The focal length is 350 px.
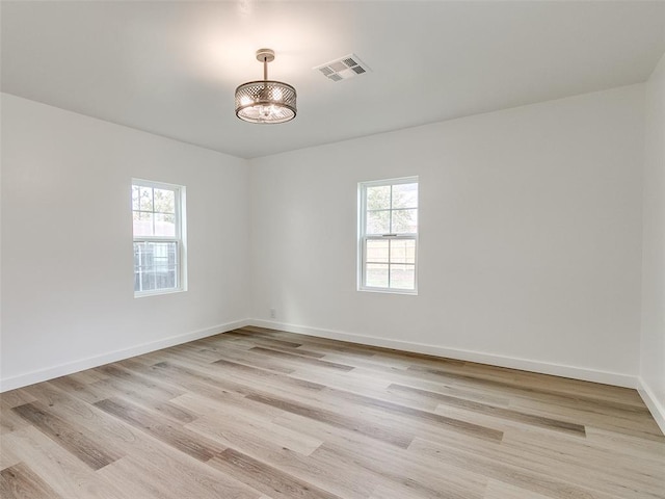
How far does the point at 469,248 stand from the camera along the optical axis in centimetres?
373

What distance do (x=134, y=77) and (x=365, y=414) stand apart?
10.5ft

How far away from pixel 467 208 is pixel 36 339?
173 inches

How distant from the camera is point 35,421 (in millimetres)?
2502

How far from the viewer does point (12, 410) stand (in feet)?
8.77

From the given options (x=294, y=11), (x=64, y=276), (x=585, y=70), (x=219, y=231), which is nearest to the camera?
(x=294, y=11)

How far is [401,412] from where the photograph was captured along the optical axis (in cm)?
264

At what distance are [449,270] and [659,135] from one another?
2.01m

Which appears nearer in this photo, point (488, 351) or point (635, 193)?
point (635, 193)

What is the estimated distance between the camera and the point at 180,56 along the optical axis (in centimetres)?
249

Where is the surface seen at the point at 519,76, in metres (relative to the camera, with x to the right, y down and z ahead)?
(1.50, -1.39, 2.80)

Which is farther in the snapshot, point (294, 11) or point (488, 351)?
point (488, 351)

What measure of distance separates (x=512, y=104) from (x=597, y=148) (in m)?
0.84

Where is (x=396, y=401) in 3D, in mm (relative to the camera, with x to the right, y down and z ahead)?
(516, 1228, 2814)

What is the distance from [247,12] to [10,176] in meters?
2.65

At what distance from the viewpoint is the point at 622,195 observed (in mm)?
3023

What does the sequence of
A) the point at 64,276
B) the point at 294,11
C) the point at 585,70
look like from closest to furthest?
the point at 294,11 → the point at 585,70 → the point at 64,276

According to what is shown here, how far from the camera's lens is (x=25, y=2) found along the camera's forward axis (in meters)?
1.94

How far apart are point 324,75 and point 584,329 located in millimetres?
3190

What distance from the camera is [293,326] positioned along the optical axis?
5.05m

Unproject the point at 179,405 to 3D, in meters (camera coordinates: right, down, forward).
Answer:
(-1.21, 1.23, 2.75)

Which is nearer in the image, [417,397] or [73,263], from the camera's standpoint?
[417,397]

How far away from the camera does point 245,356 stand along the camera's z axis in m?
3.99
